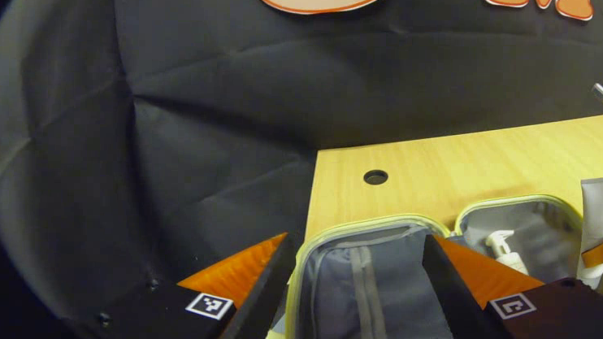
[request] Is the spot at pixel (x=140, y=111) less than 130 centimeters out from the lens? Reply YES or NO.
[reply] YES
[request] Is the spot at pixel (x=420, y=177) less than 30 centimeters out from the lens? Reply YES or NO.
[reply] NO
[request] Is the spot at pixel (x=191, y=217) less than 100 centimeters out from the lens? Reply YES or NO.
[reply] YES
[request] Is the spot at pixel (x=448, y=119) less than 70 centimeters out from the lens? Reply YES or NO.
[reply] YES
